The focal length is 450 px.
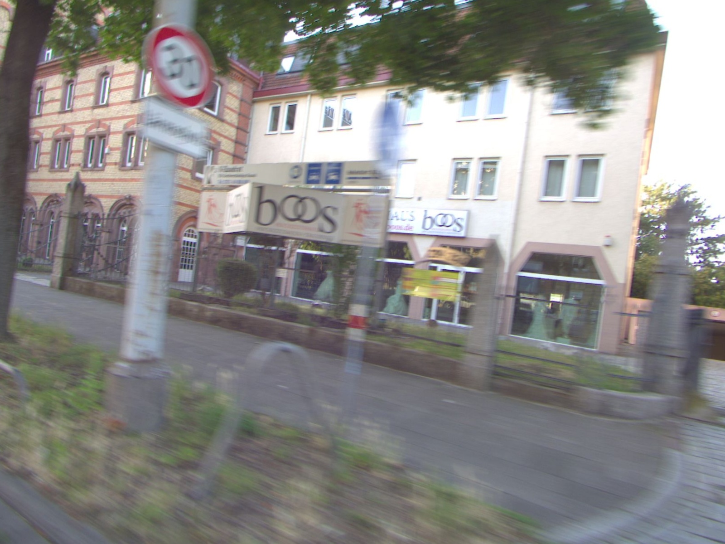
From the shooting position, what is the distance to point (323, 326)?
858 centimetres

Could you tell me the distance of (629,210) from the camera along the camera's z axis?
15.0m

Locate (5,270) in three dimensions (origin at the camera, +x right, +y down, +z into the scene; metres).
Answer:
(-4.13, -0.01, 5.11)

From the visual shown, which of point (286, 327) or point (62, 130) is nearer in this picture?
point (286, 327)

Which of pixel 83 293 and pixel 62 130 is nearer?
pixel 83 293

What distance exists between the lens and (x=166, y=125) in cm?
340

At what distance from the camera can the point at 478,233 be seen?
1739 cm

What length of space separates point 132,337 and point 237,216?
3.88 m

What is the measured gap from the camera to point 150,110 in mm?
3304

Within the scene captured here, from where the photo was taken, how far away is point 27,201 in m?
5.36

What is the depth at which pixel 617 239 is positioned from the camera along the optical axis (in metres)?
15.1

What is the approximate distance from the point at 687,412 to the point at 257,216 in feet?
25.8

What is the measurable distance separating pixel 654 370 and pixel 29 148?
833 centimetres

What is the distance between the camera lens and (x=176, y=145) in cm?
350

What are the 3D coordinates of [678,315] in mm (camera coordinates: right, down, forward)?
(4183, 556, 5990)

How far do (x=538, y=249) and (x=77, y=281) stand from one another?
1460cm

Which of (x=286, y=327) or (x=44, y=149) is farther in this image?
(x=44, y=149)

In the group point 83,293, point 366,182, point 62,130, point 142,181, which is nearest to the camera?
point 366,182

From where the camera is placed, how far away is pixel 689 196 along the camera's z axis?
6.23 metres

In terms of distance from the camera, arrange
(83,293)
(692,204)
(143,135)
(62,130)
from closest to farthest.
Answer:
(143,135) → (692,204) → (83,293) → (62,130)

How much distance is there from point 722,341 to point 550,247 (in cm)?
2582

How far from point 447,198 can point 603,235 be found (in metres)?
5.78

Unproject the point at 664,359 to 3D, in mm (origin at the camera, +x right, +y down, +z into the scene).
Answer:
(3905, 1090, 5827)
